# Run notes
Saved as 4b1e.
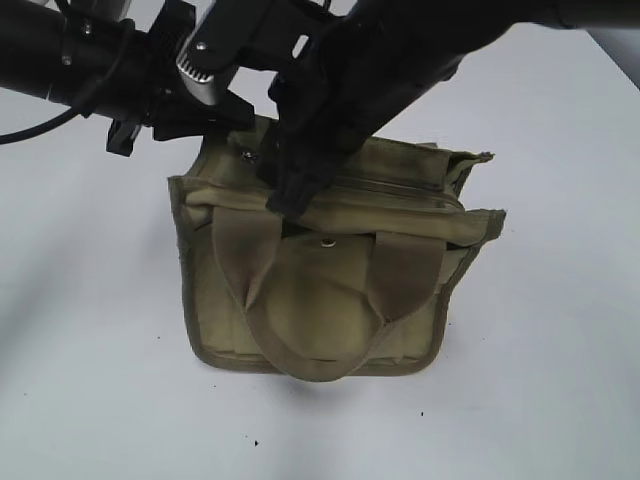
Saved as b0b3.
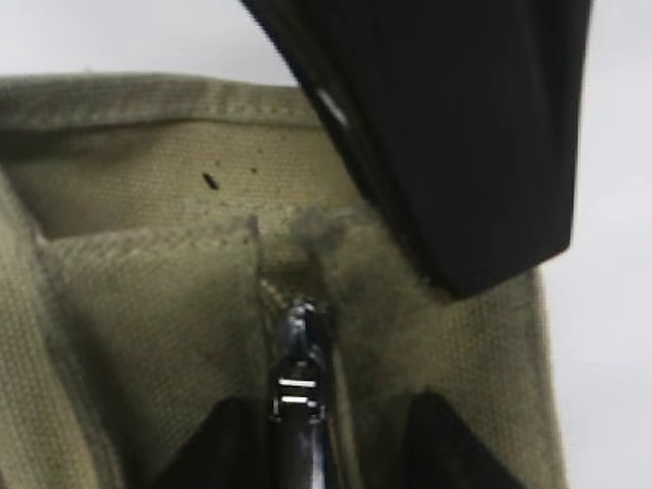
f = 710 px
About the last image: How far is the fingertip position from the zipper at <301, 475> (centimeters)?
1.0 cm.
